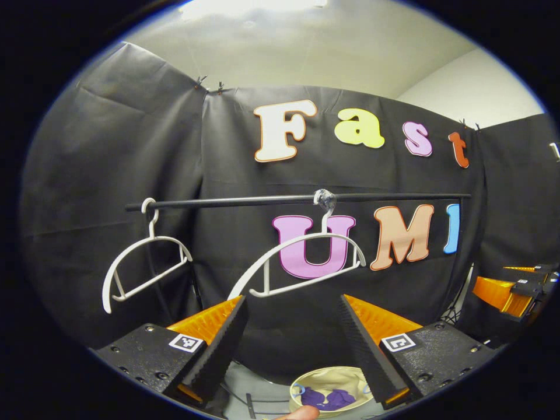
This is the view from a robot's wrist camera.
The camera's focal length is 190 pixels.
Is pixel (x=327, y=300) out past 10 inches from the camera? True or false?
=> true
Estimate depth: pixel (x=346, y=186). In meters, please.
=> Looks like 0.653 meters.
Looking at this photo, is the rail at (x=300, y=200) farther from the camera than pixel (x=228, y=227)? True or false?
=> false
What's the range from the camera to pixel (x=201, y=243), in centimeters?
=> Looks like 65.6 centimeters.
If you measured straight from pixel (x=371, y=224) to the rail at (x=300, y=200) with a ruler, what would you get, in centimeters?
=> ~44.9 centimeters
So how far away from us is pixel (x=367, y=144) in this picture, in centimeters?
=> 66.0 centimeters from the camera.
